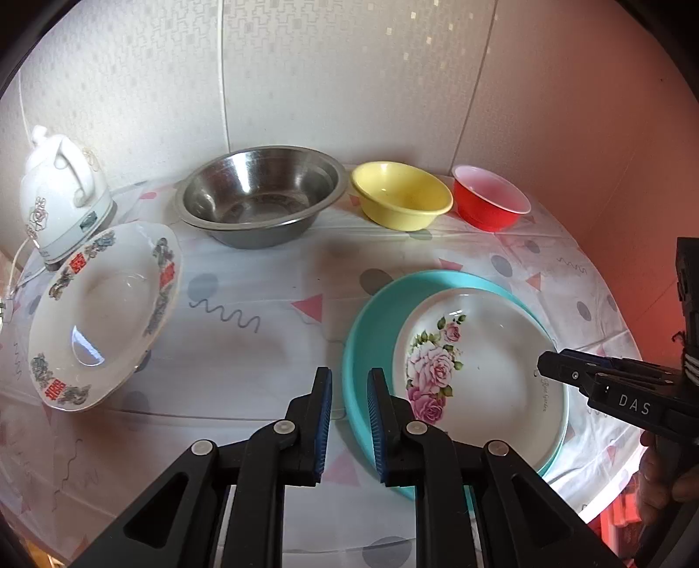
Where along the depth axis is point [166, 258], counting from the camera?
7.5 inches

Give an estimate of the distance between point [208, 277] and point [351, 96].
12.6 inches

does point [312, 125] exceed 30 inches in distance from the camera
no

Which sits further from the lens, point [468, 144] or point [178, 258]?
point [468, 144]

